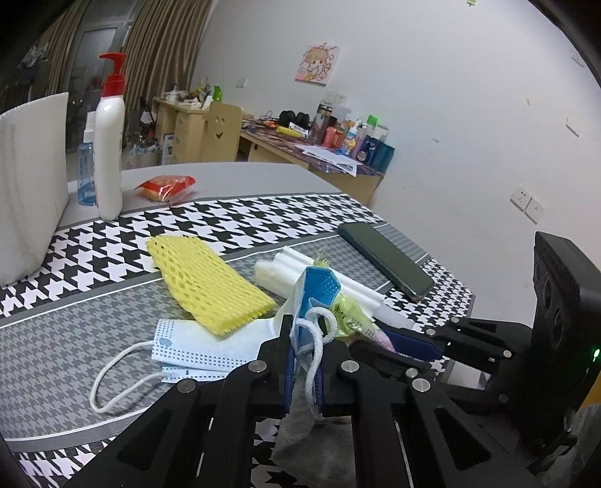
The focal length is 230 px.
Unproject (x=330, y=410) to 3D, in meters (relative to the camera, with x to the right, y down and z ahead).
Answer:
(0.010, 0.051, 0.066)

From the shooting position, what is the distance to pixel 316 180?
53.0 cm

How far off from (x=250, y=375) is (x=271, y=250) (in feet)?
0.641

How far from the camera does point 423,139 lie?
869mm

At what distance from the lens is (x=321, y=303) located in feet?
0.329

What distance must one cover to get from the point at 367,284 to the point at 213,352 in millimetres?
192

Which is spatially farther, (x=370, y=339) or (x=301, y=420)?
(x=370, y=339)

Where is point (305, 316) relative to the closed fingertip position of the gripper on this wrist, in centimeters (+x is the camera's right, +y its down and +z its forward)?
(0.2, -1.2, -3.8)

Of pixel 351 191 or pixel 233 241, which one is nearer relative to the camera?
pixel 233 241

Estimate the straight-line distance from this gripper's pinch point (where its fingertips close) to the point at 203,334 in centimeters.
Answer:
7.1

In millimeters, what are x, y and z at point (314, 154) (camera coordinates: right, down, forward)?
(48, -399, 795)

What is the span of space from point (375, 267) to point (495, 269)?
36.30 inches

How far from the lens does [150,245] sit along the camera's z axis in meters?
0.167

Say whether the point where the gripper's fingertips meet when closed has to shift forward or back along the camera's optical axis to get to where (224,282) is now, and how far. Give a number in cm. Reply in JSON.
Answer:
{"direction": "forward", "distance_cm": 5.2}

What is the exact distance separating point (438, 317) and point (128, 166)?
8.972 ft

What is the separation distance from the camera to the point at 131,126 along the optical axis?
198.6 cm

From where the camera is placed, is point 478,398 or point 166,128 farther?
point 166,128

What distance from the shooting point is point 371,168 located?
97.7 cm

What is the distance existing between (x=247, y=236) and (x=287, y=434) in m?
0.214

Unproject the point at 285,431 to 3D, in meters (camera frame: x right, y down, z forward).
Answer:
(-0.009, 0.095, 0.104)

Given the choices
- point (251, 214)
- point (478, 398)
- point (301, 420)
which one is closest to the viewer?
point (478, 398)

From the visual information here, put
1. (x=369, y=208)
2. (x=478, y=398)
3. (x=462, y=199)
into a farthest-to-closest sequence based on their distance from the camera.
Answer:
1. (x=369, y=208)
2. (x=462, y=199)
3. (x=478, y=398)

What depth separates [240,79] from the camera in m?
1.620

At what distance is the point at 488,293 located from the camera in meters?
0.827

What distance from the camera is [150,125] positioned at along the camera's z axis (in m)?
1.961

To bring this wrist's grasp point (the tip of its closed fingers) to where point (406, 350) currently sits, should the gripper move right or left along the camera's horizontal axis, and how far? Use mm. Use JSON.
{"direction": "right", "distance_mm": 73}

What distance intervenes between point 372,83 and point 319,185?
95.0cm
